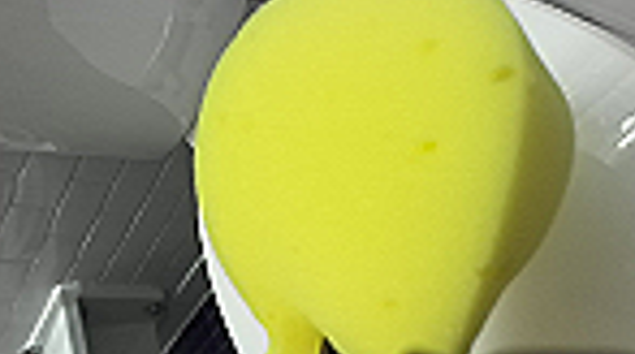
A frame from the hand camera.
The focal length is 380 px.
Question: Please tell me the depth of the point at (x=19, y=235) as seen from the camera. Tell me briefly.
Answer: It's roughly 72.5 centimeters from the lens.

Question: Measured from the camera, is the point at (x=84, y=32) farther than the point at (x=144, y=200)? Reply YES or NO.
Answer: NO

Question: Judging from the image, how far is the point at (x=41, y=174) from the point at (x=110, y=75)? Tell me briefly.
Answer: Close to 36.9 centimeters.

Question: How long would a straight line from the point at (x=19, y=235) to the point at (x=144, y=200) be? Tell me briefly.
Answer: My estimate is 24.5 centimeters.

